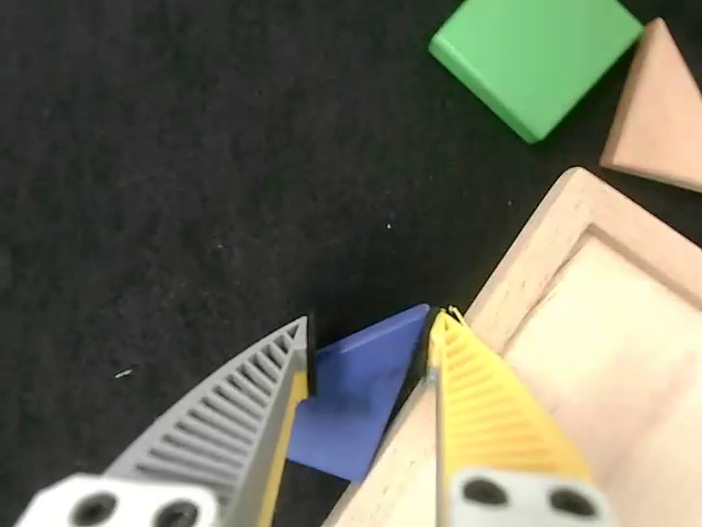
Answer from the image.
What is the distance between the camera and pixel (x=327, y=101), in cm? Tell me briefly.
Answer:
From the lens, pixel (x=327, y=101) is about 12.2 cm away.
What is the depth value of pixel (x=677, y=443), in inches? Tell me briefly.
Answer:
The distance from the camera to pixel (x=677, y=443) is 5.0 in.
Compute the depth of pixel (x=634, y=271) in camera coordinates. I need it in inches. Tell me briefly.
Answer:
Looking through the camera, pixel (x=634, y=271) is about 4.9 in away.
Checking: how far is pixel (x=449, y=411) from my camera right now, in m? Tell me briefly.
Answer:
Relative to the camera, pixel (x=449, y=411) sits at a depth of 0.096 m.
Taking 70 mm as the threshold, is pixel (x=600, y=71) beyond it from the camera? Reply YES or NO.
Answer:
YES.
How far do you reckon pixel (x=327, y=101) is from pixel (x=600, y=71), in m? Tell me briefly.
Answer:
Pixel (x=600, y=71) lies at a distance from pixel (x=327, y=101) of about 0.063 m.
